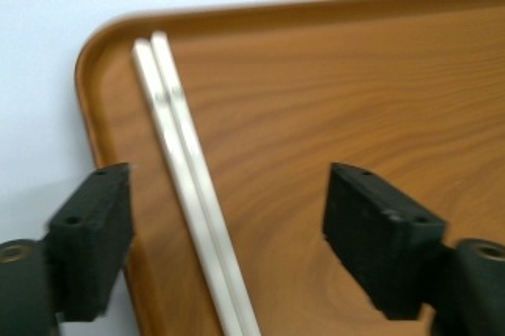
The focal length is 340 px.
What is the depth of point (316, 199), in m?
0.15
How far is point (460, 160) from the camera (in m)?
0.18
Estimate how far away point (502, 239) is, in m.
0.17
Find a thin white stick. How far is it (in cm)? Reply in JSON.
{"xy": [185, 124], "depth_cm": 14.1}
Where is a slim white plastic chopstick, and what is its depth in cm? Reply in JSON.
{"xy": [154, 61], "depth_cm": 14.7}
